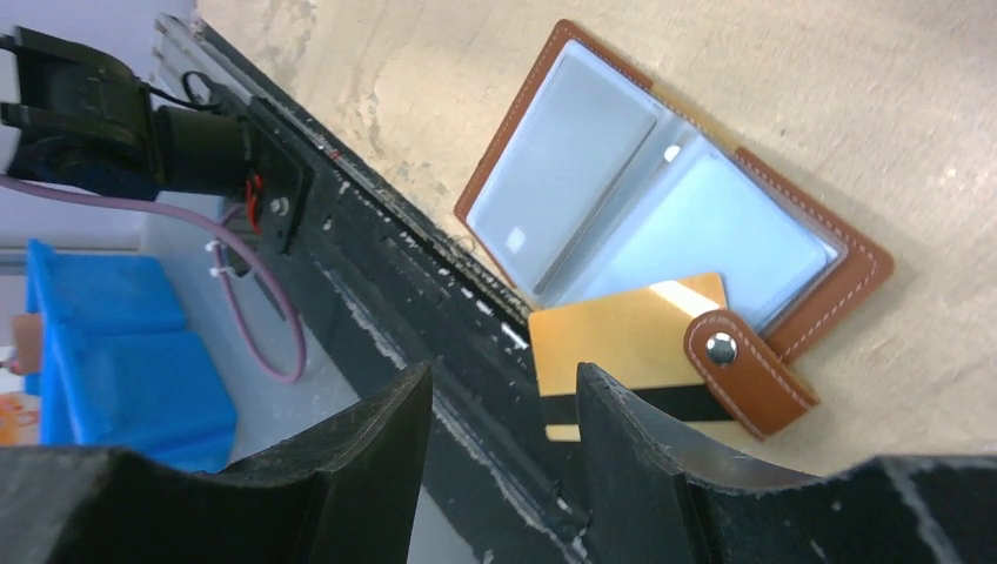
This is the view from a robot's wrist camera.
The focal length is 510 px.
- Where does the gold card lie, in mm, relative to the point between the gripper's closed fingertips? Use camera axes x right, y down, z forward.
= (43, -10, 42)
